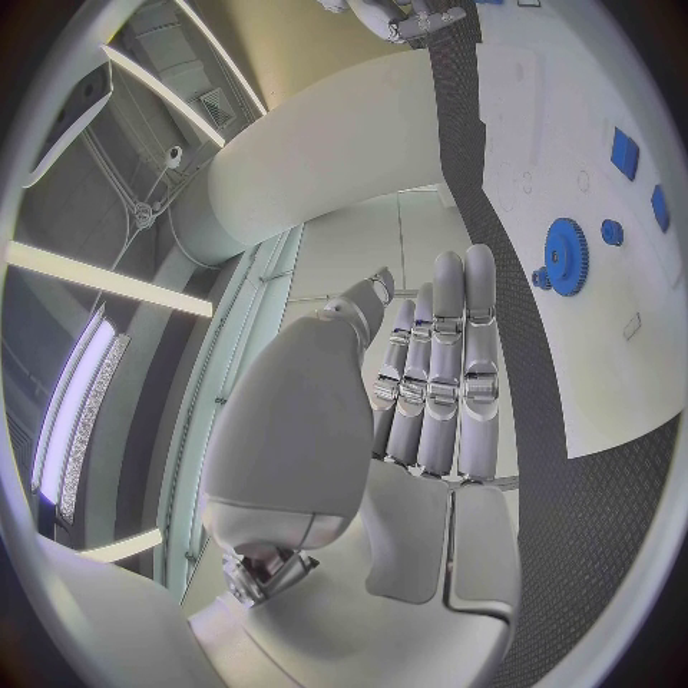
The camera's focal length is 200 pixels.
Which one's nearer, the spot at x=349, y=161 or the spot at x=476, y=211? Answer in a sentence.
Of the two, the spot at x=349, y=161 and the spot at x=476, y=211, the one nearest the camera is the spot at x=476, y=211.
Which lies at a shorter distance from the camera: the spot at x=207, y=344 or the spot at x=326, y=234? Answer in a sentence.
Between the spot at x=207, y=344 and the spot at x=326, y=234, the one more in the foreground is the spot at x=207, y=344.
Does the spot at x=204, y=224 lie beyond 0.6 m of the camera? Reply YES or NO.
YES
Relative to the camera, is the spot at x=407, y=148 nearer than the spot at x=432, y=194? Reply YES or NO.
YES
Measure the spot at x=407, y=148 to the spot at x=476, y=211, straight line. Answer in a sentence.
Measured in 3D, the distance from the spot at x=407, y=148 to the spot at x=476, y=211 is 0.83 m.
